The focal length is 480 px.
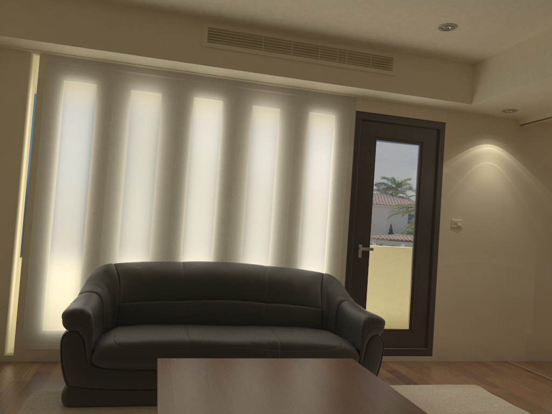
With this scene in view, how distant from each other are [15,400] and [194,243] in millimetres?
1793

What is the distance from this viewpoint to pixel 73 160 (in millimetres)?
4091

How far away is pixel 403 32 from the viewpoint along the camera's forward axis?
13.4 ft

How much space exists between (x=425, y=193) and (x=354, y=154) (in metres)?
0.87

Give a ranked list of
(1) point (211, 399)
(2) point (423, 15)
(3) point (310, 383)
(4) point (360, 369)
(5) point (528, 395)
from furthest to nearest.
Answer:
(5) point (528, 395)
(2) point (423, 15)
(4) point (360, 369)
(3) point (310, 383)
(1) point (211, 399)

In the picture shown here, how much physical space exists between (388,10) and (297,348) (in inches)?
105

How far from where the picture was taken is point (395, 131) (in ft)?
16.0

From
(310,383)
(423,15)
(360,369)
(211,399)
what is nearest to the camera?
(211,399)

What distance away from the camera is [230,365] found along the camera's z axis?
2682 mm

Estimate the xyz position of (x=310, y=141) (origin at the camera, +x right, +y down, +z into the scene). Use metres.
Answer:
(0.33, -0.63, 4.61)

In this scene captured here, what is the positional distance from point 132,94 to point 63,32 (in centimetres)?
71

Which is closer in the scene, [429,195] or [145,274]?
[145,274]

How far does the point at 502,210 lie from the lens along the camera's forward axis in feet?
16.8

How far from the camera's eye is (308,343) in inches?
138

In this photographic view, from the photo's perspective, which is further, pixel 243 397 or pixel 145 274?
pixel 145 274

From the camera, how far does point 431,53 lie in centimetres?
453

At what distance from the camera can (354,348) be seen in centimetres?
360

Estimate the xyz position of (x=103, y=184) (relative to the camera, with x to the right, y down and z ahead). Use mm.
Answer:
(-1497, -199, 4143)

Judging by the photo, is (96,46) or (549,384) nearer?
(96,46)

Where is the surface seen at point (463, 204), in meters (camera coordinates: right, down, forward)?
(1.97, -0.03, 5.02)

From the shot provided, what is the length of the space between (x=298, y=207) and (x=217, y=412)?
2734mm

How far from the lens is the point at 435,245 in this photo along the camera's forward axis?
493cm

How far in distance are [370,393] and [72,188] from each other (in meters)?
2.99
